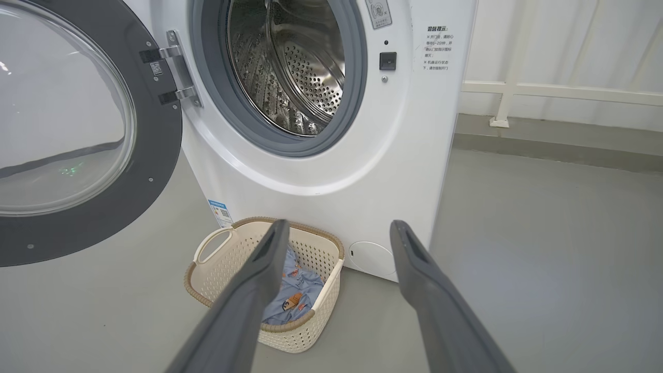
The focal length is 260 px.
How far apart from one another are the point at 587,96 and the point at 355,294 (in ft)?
3.49

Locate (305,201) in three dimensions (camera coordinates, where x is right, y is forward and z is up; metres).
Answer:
(-0.047, 0.517, -0.033)

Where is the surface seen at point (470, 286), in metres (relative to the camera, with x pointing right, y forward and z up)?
(0.301, 0.538, -0.214)

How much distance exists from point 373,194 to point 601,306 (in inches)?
20.00

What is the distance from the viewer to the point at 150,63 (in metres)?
0.42

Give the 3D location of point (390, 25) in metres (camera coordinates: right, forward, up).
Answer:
(0.072, 0.298, 0.189)

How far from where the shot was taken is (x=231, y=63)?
49.6 cm

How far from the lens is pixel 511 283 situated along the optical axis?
1.751ft

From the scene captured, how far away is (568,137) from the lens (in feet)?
2.95

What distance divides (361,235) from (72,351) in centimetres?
65.2

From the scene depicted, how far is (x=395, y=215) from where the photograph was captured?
43.5cm

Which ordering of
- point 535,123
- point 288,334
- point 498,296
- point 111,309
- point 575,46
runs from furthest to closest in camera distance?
point 535,123, point 575,46, point 111,309, point 498,296, point 288,334

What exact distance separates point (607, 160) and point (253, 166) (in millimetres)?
1149

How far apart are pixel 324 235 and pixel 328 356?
217 millimetres

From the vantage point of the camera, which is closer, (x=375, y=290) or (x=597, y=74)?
(x=375, y=290)

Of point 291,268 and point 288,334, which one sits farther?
point 291,268

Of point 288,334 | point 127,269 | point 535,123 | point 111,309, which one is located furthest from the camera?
point 535,123

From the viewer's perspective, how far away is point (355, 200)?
0.46 m

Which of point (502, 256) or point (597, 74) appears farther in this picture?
point (597, 74)

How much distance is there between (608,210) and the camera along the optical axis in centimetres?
67.5

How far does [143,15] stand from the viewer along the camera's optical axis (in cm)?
40.8

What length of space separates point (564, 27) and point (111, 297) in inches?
61.61

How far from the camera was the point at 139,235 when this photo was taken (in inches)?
30.99
